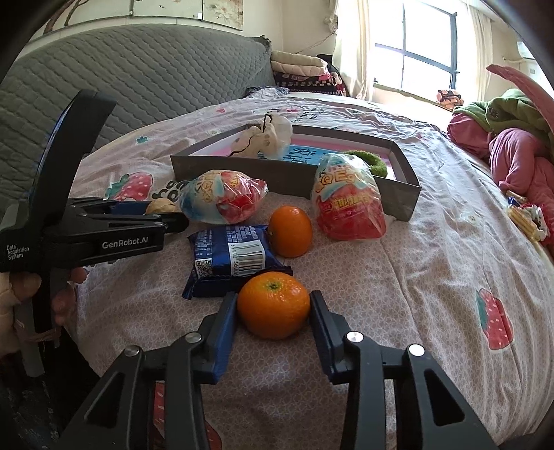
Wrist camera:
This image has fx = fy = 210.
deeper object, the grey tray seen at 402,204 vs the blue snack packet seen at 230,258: The grey tray.
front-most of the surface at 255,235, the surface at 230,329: The surface at 230,329.
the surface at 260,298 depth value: 10.4 centimeters.
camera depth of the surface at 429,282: 12.8 centimeters.
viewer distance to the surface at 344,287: 13.5 centimeters.
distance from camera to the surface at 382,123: 56.5 centimeters.
